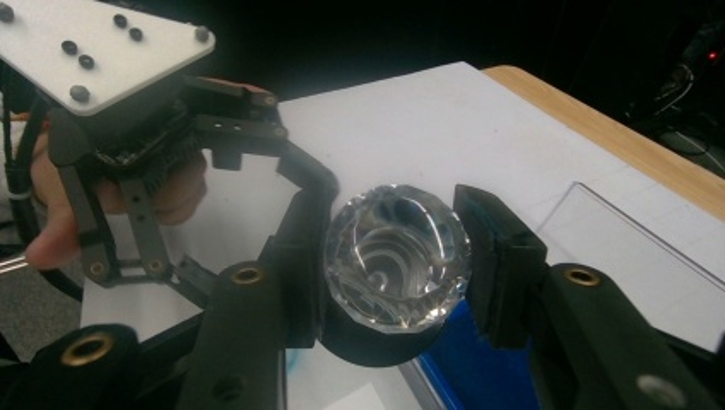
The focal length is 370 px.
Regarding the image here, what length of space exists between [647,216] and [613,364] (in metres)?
0.35

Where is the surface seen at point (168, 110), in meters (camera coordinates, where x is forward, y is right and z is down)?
(0.183, -0.096, -0.047)

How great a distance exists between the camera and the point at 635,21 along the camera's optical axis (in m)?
1.15

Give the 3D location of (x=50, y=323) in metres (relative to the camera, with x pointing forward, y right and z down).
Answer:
(0.995, -0.840, 0.322)

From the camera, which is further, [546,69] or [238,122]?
[546,69]

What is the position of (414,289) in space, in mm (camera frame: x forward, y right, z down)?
(84, 12, 19)

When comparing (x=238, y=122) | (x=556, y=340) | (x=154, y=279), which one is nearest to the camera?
(x=556, y=340)

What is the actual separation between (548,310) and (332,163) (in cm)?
31.7

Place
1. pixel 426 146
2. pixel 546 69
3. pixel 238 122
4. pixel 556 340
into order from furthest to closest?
pixel 546 69 > pixel 426 146 > pixel 238 122 > pixel 556 340

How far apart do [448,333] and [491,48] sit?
4.760 feet

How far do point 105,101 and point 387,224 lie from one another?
0.373ft

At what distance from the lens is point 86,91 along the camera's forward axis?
0.417 feet

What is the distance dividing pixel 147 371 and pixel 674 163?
522mm

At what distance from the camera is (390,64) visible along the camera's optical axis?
1.33 metres

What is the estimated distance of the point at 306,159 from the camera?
0.22m

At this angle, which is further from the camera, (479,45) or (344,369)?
(479,45)

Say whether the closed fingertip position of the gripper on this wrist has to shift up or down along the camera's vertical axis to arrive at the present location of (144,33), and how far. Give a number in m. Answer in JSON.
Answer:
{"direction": "up", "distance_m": 0.073}

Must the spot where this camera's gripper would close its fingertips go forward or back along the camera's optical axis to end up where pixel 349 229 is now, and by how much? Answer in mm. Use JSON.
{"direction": "back", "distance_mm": 24}

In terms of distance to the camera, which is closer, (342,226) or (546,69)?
(342,226)

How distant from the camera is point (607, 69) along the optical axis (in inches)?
49.73

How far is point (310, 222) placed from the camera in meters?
0.09

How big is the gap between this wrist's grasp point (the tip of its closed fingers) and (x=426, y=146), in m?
0.30

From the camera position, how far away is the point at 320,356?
0.23 m

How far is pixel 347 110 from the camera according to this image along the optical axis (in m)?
0.45

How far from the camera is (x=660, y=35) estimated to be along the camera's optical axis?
1168 millimetres

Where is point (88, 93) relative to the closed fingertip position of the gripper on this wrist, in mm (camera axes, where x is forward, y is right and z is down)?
(15, -103, -45)

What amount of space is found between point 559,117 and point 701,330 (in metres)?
0.30
